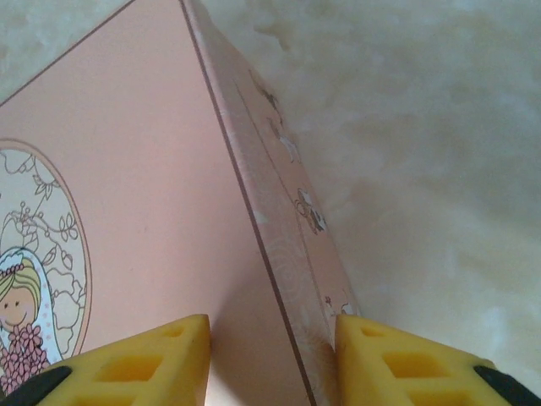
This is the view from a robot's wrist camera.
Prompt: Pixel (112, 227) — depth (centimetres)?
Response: 11.2

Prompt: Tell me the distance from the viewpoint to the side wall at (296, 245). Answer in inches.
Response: 4.2

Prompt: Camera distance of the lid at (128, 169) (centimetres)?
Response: 11.1

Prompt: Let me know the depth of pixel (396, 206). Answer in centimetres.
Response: 15.8

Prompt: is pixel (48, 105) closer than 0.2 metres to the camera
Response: Yes

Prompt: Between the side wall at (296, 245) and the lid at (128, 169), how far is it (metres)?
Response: 0.061

